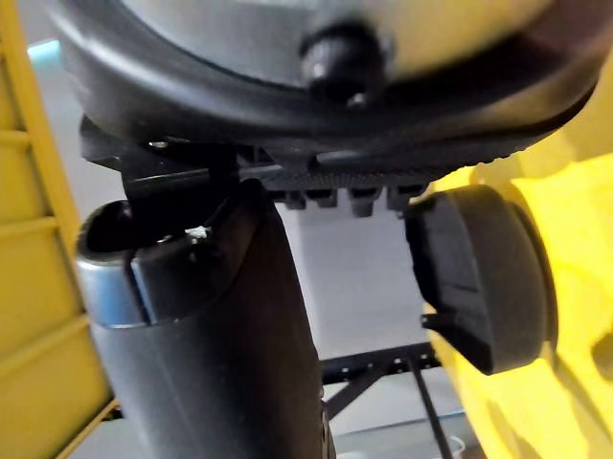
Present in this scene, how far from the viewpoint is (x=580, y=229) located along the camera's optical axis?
0.141 meters

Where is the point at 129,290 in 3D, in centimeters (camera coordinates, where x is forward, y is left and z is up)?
(5.1, 3.2, -1.0)

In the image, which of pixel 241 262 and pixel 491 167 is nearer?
pixel 241 262

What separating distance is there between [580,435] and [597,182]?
14.6 cm

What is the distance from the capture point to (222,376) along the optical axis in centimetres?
5.8

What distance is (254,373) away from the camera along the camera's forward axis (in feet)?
0.209

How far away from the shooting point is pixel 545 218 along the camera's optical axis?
0.544 feet

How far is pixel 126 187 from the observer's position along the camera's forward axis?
7.0 centimetres

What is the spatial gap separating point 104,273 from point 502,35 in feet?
0.263

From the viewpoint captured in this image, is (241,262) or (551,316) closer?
(241,262)

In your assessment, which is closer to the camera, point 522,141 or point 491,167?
point 522,141

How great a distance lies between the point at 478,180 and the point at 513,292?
0.101m

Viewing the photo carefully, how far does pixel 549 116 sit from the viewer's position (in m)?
0.063

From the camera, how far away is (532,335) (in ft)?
0.570

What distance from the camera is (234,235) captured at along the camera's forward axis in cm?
6.1

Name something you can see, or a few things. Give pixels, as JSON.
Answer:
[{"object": "housing", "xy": [484, 278]}]

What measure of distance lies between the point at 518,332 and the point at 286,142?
18.9 cm

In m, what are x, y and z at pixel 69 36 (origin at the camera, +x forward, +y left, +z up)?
(0.050, 0.043, 0.035)
